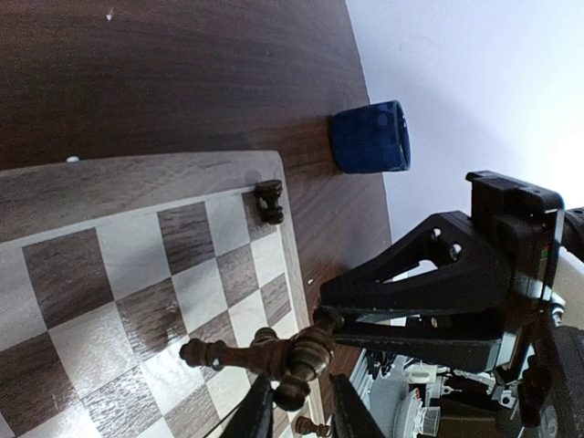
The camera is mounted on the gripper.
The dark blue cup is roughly 80 mm across.
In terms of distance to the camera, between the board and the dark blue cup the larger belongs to the dark blue cup.
